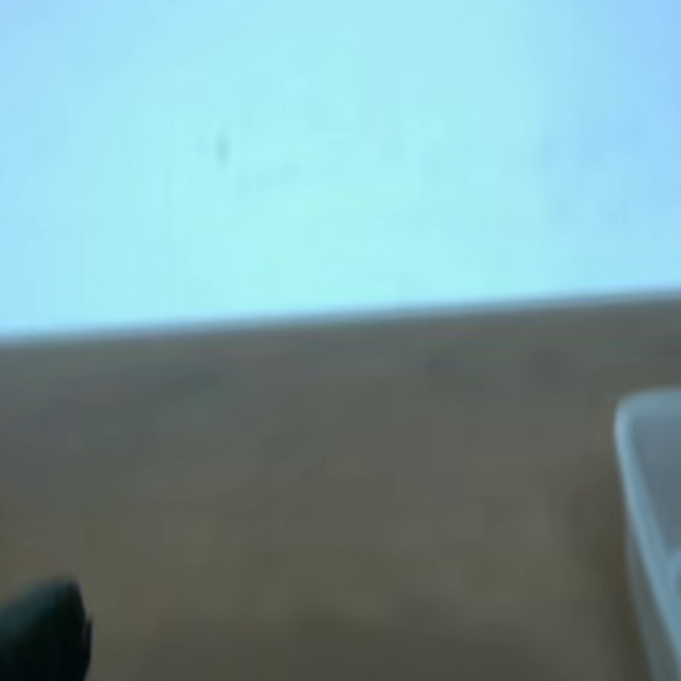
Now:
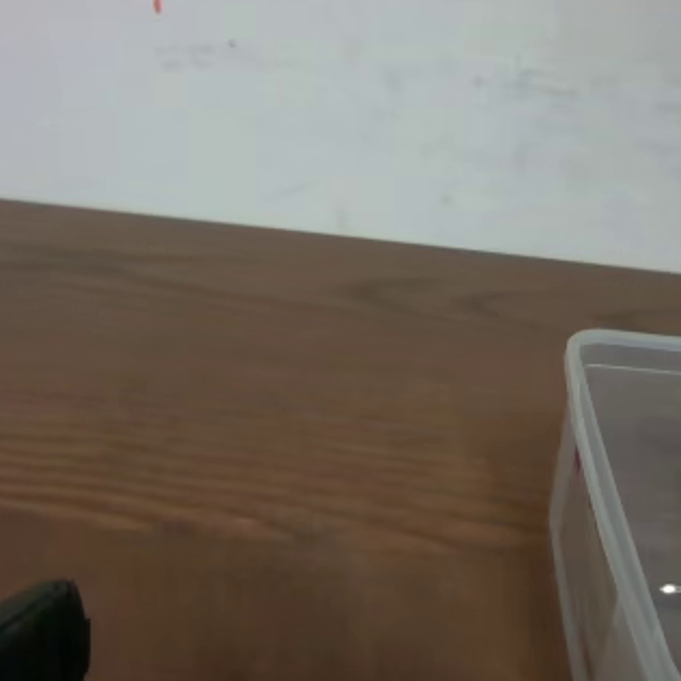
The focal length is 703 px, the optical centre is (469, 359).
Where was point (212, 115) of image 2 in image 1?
[278, 228]
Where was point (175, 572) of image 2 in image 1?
[318, 650]
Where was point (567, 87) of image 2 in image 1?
[588, 142]
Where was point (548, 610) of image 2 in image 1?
[634, 644]
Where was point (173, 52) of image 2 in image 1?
[237, 183]
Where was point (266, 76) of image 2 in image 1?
[318, 186]
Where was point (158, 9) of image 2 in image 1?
[220, 150]
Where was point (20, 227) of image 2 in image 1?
[136, 353]
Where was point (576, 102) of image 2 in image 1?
[598, 154]
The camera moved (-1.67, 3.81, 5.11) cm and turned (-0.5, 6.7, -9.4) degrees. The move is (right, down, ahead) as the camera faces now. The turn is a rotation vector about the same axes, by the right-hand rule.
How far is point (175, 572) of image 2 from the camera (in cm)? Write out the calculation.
Match in image 1: (318, 650)
Lens distortion: small
With the camera's turn undone = (318, 650) rotated by (0.5, -6.7, 9.4) degrees = (183, 617)
Shift in y = 617 − 572 = 45 px
Pixels from centre = 617 − 359 = 258 px
Depth = (focal length × move down − pixels from centre × move ahead) ÷ shift = (703 × 3.81 − 258 × 5.11) ÷ 45 = (2678.43 − 1318.38) ÷ 45 = 1360.05 ÷ 45 = 30.2 cm
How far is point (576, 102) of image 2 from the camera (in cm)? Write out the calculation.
Match in image 1: (598, 154)
Lens distortion: small
With the camera's turn undone = (598, 154) rotated by (0.5, -6.7, 9.4) degrees = (547, 168)
Shift in y = 168 − 102 = 66 px
Pixels from centre = 168 − 359 = -191 px
Depth = (focal length × move down − pixels from centre × move ahead) ÷ shift = (703 × 3.81 − (-191) × 5.11) ÷ 66 = (2678.43 − (-976.01)) ÷ 66 = 3654.44 ÷ 66 = 55.4 cm
